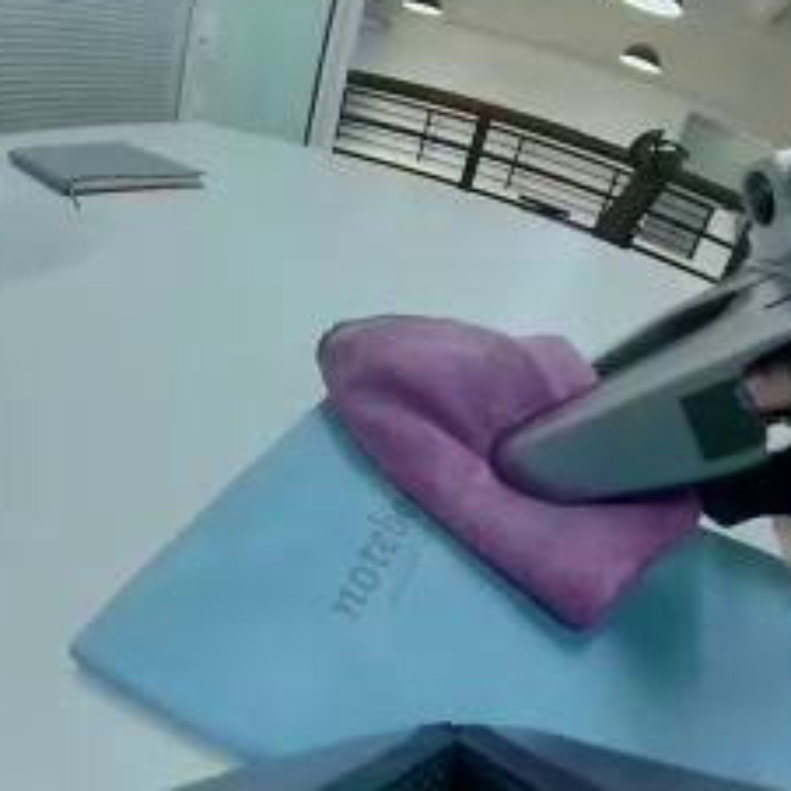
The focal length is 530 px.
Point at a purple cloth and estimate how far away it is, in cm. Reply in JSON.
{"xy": [425, 397], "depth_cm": 17.0}
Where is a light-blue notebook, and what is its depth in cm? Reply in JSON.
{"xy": [306, 614], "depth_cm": 13.1}
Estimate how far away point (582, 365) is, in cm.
17.3
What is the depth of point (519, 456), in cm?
15.5
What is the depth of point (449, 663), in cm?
13.1
